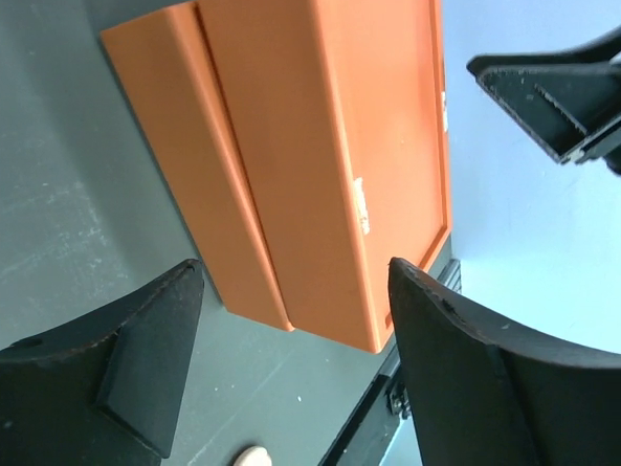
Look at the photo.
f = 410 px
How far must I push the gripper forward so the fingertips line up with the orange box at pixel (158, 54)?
13.2 centimeters

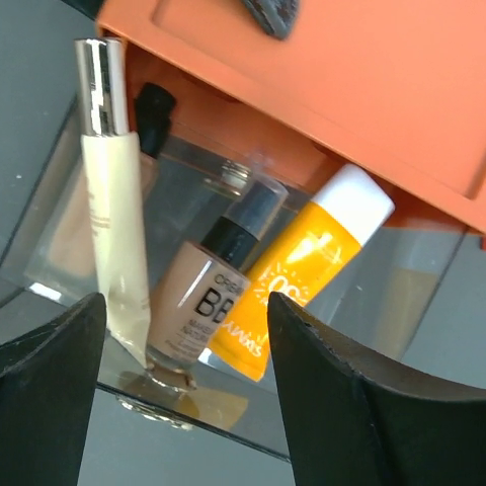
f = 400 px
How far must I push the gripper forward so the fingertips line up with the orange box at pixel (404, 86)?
5.7 centimeters

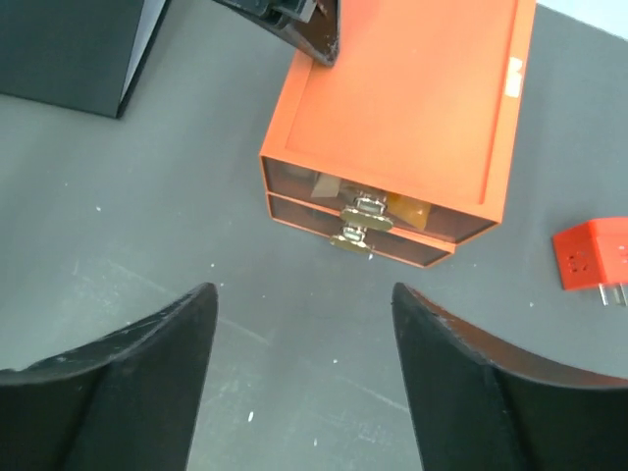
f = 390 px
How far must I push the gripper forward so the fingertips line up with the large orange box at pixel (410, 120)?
15.1 centimeters

